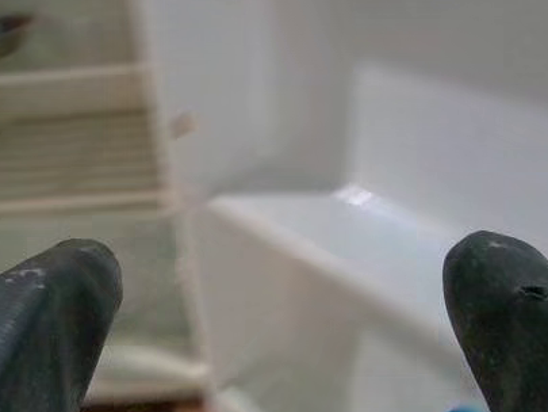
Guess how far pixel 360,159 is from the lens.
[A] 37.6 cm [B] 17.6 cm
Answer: A
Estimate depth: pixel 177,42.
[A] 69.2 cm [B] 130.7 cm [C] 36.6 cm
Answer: C
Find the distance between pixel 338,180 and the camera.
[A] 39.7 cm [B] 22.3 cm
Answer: A
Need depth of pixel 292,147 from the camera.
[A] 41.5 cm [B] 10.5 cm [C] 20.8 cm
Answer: A
